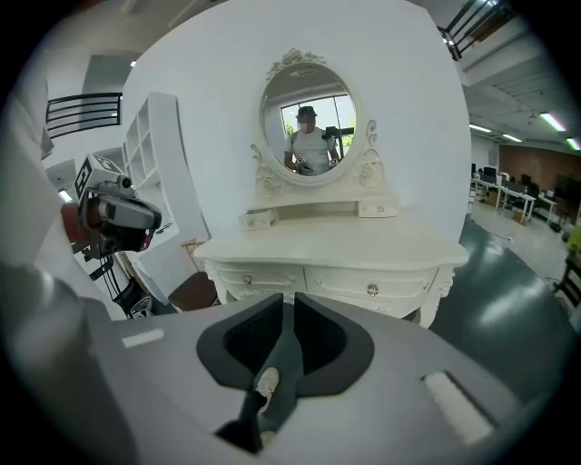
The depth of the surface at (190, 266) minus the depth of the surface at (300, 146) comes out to 0.299 metres.
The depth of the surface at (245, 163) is 0.775 metres.
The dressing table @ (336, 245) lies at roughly 0.404 metres from the camera.
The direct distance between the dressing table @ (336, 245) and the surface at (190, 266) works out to 1.142 metres.
